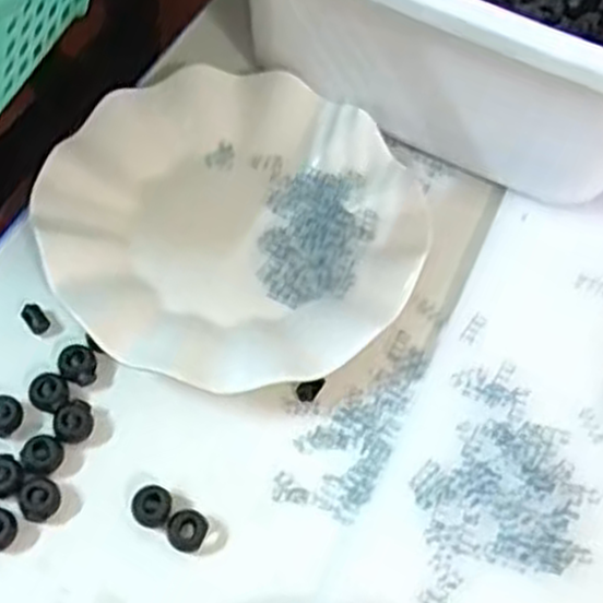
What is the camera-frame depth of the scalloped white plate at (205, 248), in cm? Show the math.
Edges: (27, 218), (430, 218)
Real size parallel to the image plane ~ 19.9 cm
Size in the image = 430 - 27 = 403 px
Focal length ~ 870 px
Depth = focal length * real size / size in the image = 870 * 19.9 / 403 = 43.0 cm
